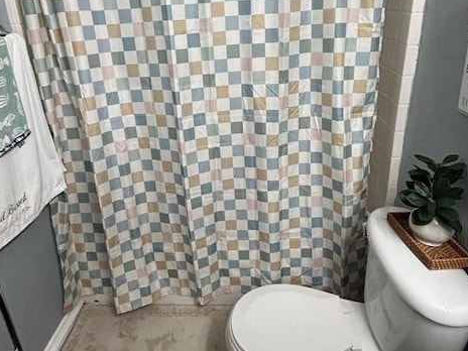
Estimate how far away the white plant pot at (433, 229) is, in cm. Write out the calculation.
Endpoints: (408, 224), (453, 235)
Actual span ≈ 12.9 cm
Span in pixels = √((453 - 408)² + (235 - 224)²) = 46 px
Focal length ≈ 370 px
Distance from the camera = focal length · actual span / span in pixels = 370 · 12.9 / 46 = 103.8 cm
